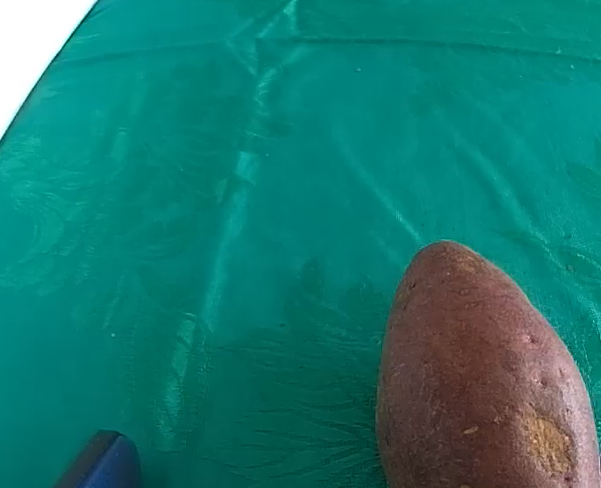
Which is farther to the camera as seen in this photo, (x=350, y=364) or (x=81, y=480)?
(x=350, y=364)

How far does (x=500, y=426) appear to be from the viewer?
0.075m

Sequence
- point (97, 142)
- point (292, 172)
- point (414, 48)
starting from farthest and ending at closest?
point (414, 48), point (97, 142), point (292, 172)

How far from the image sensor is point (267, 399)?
0.121 m

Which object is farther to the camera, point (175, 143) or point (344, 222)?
point (175, 143)

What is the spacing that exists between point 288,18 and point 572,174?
0.147 metres

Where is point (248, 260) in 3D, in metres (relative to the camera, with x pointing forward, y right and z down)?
(0.148, -0.014, 0.004)

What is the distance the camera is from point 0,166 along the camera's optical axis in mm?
191

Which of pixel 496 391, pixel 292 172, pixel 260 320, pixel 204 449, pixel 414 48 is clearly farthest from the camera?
pixel 414 48

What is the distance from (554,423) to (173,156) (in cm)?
14.5

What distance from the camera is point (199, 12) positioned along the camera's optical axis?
25.3cm

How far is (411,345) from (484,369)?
0.014 meters

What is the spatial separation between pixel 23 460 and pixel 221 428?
5.2cm

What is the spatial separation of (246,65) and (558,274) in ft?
0.475

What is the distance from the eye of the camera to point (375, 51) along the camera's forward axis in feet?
0.701

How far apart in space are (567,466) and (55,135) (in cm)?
20.2

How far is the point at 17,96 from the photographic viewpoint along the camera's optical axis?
212 millimetres

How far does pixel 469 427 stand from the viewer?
0.077 metres

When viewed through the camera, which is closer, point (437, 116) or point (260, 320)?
point (260, 320)

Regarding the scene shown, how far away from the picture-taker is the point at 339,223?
0.153 m

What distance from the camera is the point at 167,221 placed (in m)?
0.160

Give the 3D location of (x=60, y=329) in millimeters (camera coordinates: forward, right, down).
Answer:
(139, -66, 22)

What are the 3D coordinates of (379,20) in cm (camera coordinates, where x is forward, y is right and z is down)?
(23.3, 3.4, -10.2)
